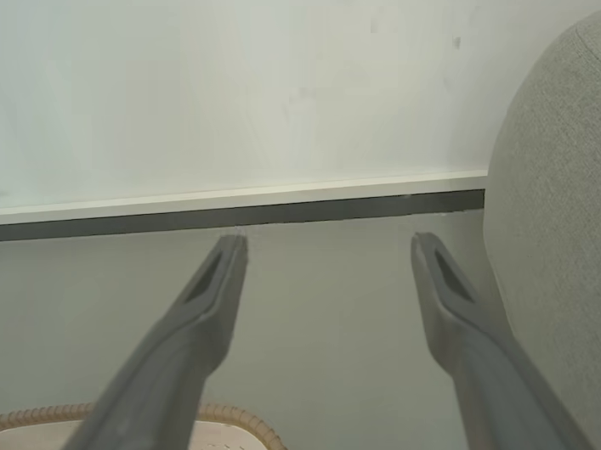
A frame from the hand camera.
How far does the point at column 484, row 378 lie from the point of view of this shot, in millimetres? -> roughly 68 millimetres
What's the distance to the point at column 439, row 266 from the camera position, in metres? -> roughly 0.097 metres
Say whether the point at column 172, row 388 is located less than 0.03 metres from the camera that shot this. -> nope
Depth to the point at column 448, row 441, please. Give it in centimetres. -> roughly 37.3 centimetres
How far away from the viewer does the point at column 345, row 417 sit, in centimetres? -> roughly 41.4 centimetres
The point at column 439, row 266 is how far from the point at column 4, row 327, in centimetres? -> roughly 68.1 centimetres
